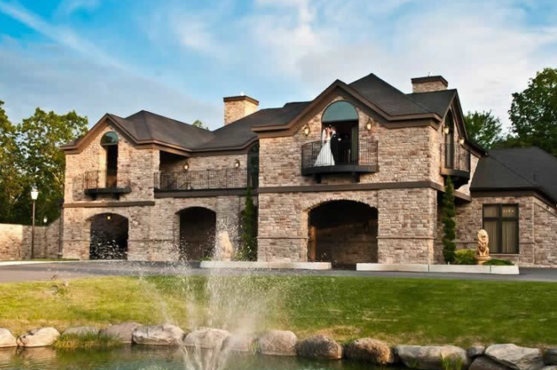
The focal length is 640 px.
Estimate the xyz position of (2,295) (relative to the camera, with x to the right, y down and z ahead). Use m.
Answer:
(-7.11, 2.86, 16.51)

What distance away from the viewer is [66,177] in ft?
118

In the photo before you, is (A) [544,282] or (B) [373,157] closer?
(A) [544,282]

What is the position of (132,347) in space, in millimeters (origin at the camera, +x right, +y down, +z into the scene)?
(-3226, 3597, 14133)

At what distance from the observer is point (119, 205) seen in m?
33.7

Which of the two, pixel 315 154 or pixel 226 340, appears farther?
pixel 315 154

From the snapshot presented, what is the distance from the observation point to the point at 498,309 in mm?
14151

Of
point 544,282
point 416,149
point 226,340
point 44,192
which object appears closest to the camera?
point 226,340

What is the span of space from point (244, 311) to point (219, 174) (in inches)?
722

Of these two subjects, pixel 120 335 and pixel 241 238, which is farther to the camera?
pixel 241 238

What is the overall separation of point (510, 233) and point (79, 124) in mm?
37880

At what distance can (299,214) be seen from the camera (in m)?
27.5

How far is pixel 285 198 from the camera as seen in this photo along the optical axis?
27.8 meters

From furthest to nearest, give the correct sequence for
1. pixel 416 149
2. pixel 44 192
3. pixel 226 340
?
pixel 44 192 > pixel 416 149 > pixel 226 340

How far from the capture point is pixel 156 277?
19.7m

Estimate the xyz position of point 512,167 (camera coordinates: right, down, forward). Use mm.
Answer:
(12202, -898, 33370)

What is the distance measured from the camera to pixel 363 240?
30704mm

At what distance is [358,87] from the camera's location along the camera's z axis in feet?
96.0

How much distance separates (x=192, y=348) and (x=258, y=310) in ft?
7.23

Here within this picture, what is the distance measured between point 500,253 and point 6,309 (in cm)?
2170

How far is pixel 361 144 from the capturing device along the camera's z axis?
26574 millimetres

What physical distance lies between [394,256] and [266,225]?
19.2 ft

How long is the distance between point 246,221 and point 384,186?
22.8ft
